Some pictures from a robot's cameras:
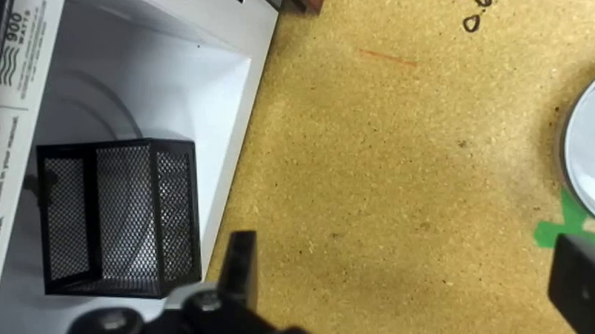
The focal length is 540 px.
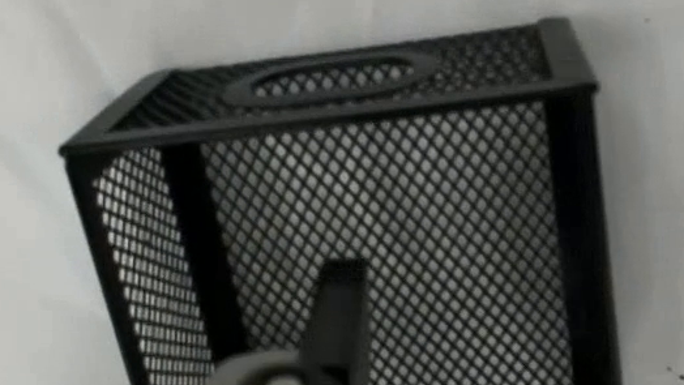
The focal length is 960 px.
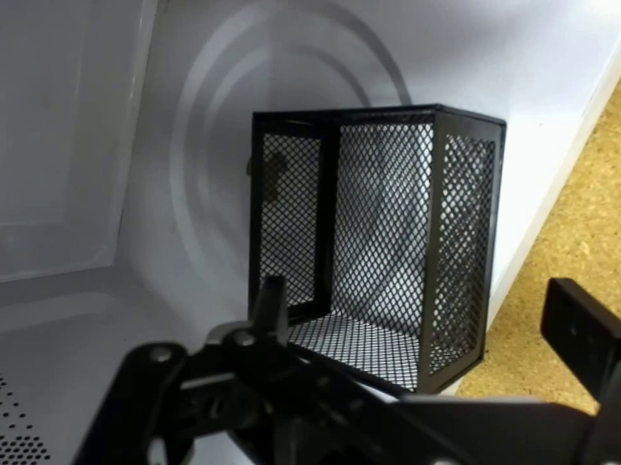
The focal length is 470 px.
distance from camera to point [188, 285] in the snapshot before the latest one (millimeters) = 237
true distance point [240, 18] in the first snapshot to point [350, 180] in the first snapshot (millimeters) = 158
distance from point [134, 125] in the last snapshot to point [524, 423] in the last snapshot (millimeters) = 409
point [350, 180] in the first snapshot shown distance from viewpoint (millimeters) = 446
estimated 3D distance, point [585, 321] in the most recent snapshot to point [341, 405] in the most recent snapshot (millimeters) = 87
